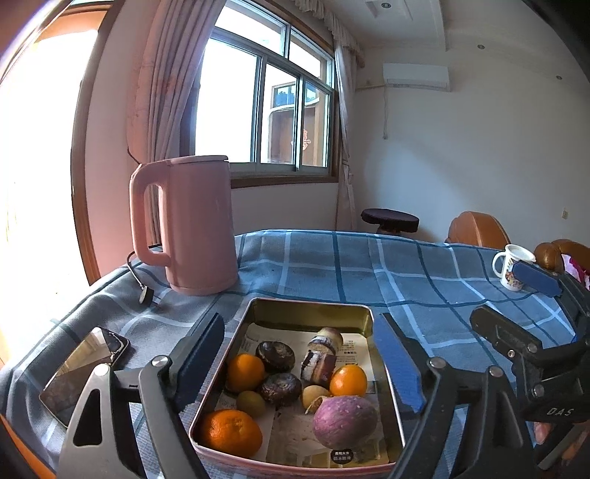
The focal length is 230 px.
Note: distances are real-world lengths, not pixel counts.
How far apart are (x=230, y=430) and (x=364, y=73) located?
316.1cm

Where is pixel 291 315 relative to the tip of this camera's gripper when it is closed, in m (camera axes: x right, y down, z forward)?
(-0.006, 0.043, 0.149)

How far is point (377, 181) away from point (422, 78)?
142.7 cm

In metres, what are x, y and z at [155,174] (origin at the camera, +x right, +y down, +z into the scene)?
(-0.206, -0.115, 0.268)

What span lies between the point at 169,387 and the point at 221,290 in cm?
31.4

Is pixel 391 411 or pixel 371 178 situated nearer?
pixel 391 411

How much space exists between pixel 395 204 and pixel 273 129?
1640 mm

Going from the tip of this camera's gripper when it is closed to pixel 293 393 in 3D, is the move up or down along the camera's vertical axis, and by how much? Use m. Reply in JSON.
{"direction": "down", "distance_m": 0.087}

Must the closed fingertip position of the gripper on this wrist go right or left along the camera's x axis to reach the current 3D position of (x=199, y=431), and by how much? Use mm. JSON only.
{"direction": "left", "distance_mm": 71}

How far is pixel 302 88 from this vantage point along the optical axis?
1602 mm

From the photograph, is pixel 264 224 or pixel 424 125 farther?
pixel 424 125

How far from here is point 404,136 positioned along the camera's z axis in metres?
2.12

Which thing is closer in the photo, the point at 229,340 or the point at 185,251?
the point at 229,340

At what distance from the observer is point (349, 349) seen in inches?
9.81

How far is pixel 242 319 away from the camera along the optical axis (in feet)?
0.76

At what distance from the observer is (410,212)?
236.2 cm

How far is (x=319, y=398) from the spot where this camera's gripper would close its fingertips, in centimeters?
9.2

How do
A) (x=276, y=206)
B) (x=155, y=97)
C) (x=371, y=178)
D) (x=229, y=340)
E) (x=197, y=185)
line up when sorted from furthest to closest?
(x=371, y=178), (x=276, y=206), (x=155, y=97), (x=197, y=185), (x=229, y=340)

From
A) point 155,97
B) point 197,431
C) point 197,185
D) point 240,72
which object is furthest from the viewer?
point 240,72

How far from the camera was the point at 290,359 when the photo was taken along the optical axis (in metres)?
0.21

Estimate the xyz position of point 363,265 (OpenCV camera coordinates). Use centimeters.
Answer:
(13.6, 2.3, 45.0)

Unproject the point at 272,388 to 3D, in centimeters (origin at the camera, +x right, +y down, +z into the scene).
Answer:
(-2.1, 11.6, 17.1)

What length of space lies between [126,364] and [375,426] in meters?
0.27

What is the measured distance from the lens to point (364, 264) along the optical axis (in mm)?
452

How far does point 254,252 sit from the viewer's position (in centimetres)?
47.3

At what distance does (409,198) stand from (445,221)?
1.668 feet

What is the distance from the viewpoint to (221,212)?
351 millimetres
